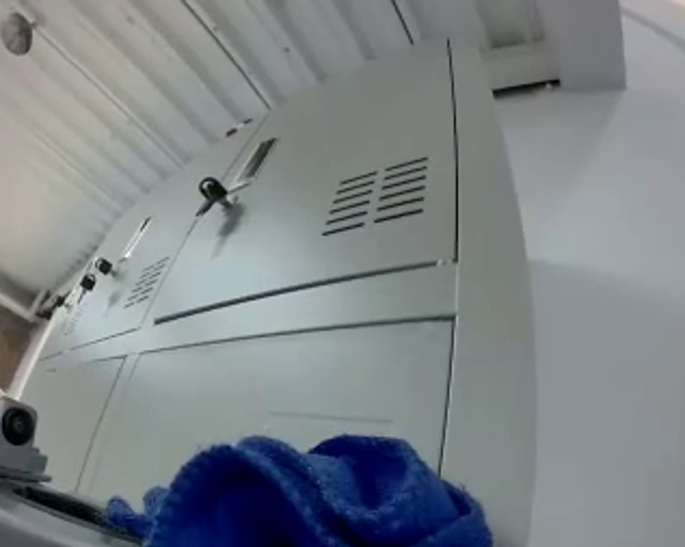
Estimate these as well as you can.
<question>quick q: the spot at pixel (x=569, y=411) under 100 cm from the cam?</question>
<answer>yes</answer>
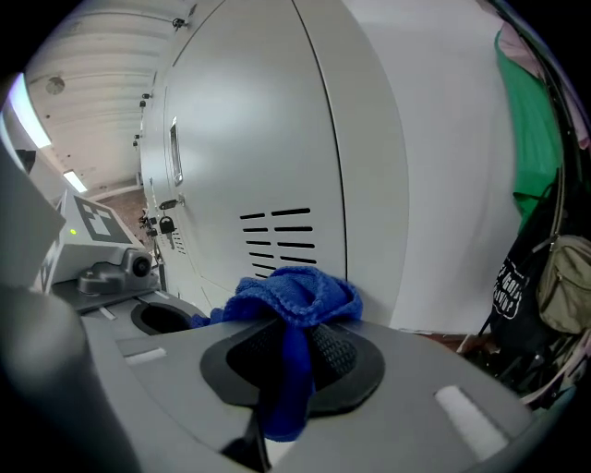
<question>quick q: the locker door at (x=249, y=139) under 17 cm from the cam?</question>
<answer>yes</answer>
